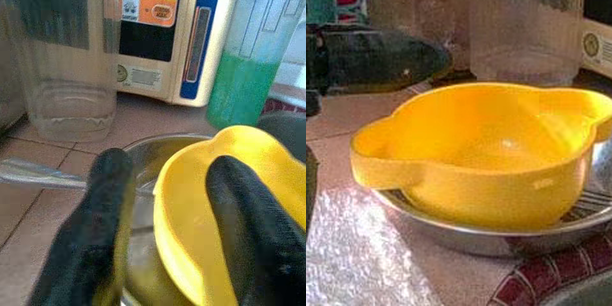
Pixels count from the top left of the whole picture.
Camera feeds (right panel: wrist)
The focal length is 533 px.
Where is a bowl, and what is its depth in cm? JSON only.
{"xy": [489, 150], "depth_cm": 32.5}
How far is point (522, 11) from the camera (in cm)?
43.8
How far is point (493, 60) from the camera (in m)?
0.47
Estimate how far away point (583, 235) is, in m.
0.26
